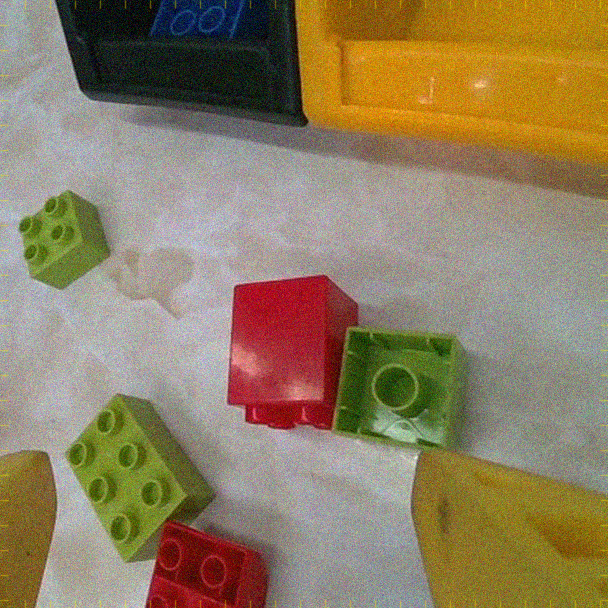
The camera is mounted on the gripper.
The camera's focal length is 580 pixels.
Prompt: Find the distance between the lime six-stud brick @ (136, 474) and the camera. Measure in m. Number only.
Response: 0.195

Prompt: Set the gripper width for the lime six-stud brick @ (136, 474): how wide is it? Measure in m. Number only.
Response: 0.035

